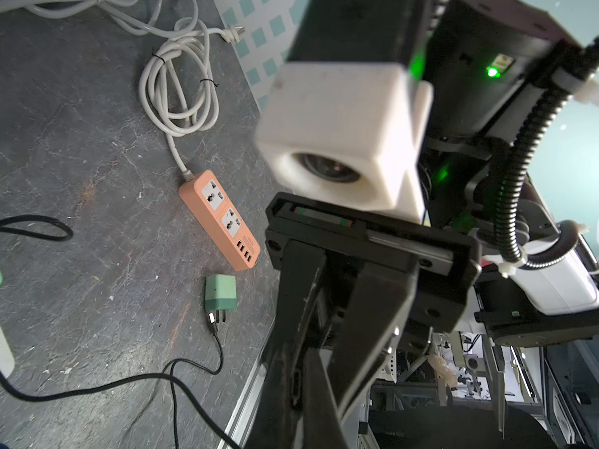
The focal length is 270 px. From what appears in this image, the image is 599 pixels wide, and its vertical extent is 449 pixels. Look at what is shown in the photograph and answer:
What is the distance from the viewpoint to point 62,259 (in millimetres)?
242

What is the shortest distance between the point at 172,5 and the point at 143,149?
0.865ft

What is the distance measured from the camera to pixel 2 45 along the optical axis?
0.231m

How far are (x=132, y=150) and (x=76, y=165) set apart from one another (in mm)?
68

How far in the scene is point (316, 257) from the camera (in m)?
0.126

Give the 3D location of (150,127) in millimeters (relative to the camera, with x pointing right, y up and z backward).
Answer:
(-198, 121, -351)

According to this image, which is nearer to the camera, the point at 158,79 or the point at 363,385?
the point at 363,385

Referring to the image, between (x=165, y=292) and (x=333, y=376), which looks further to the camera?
(x=165, y=292)

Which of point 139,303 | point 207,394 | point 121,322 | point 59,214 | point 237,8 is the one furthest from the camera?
point 237,8

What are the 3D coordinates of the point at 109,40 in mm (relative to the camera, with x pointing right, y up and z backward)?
(-234, 212, -321)

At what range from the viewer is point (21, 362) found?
20.8cm

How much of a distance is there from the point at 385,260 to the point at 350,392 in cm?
5.2

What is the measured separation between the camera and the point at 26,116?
23.8 cm

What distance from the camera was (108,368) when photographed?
259mm

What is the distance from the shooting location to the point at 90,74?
11.55 inches

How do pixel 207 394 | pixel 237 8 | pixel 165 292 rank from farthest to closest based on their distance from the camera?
pixel 237 8 → pixel 207 394 → pixel 165 292

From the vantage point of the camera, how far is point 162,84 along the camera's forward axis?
0.359 meters

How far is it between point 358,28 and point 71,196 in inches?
12.08

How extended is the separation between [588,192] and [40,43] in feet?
2.925

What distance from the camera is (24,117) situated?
9.27 inches

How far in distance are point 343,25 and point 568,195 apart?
0.736 m

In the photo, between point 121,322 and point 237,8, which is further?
point 237,8

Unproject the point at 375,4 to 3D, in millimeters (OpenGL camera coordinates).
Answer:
(18, 48, -61)
